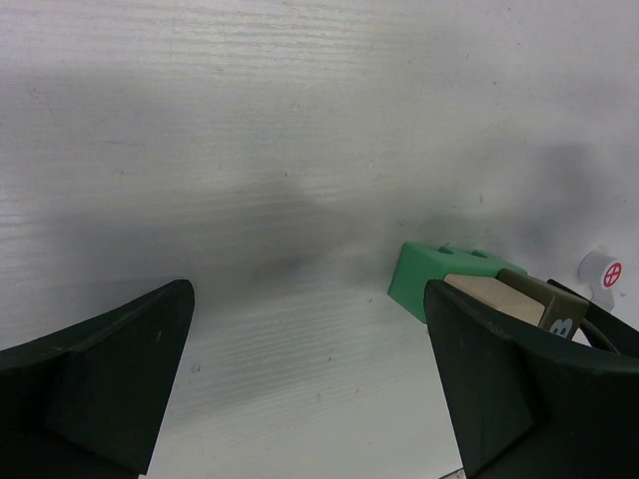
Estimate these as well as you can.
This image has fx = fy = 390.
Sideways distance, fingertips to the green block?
5.2 cm right

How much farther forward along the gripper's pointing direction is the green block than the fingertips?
approx. 2.8 cm

